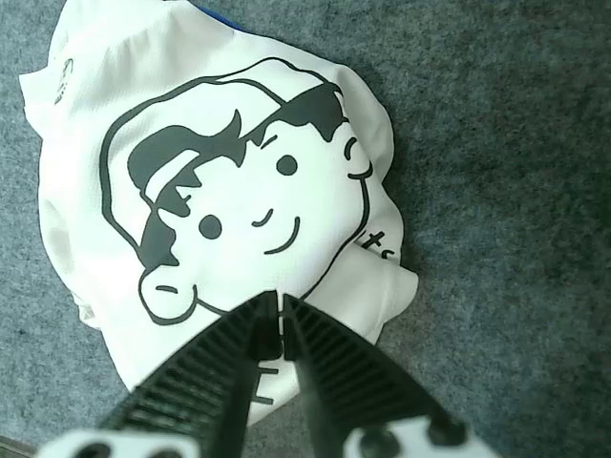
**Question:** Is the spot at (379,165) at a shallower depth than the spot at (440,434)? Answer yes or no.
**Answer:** No

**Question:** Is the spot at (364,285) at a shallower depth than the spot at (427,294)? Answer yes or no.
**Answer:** Yes

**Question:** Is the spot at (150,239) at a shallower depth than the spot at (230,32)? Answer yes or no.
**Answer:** Yes

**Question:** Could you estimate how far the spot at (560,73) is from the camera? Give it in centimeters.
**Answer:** About 21.6 centimeters

